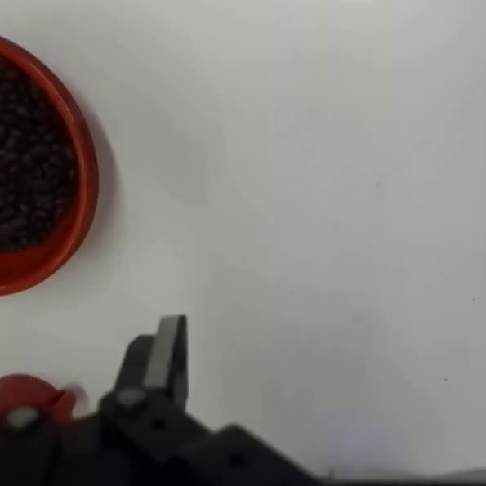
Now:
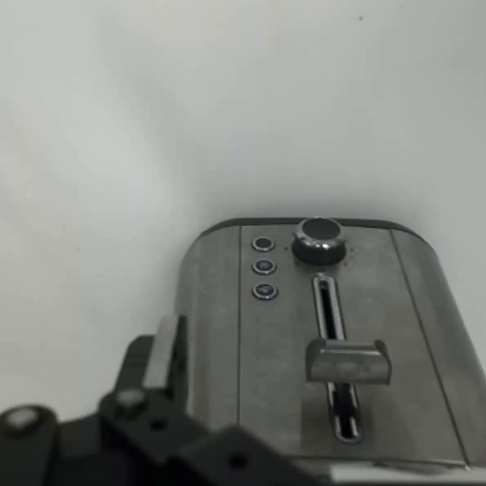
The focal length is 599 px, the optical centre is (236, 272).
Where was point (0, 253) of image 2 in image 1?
hidden
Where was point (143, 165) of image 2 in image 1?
[282, 437]
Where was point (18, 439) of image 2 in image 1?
on the gripper
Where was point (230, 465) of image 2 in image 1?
on the gripper
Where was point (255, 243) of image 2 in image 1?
out of view
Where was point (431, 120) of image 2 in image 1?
out of view
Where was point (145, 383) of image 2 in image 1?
on the gripper
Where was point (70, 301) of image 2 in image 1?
out of view
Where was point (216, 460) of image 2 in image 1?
on the gripper
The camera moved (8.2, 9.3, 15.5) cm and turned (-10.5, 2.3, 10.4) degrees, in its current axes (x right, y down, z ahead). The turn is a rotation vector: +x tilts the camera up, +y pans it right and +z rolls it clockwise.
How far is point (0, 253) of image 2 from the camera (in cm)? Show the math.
Match in image 1: hidden, so can't triangulate
Depth ≈ 36.4 cm
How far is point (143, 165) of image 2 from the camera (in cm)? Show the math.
Match in image 1: (282, 437)
Lens distortion: small
Corrected for the turn = (282, 437) rotated by (10.5, -2.3, -10.4) degrees = (275, 315)
Disparity in y = 315 − 165 = 150 px
Pixels from centre = 315 − 272 = 43 px
Depth = (focal length × move down − pixels from centre × move ahead) / disparity = (599 × 9.3 − 43 × 15.5) / 150 = (5570.7 − 666.5) / 150 = 4904.2 / 150 = 32.7 cm
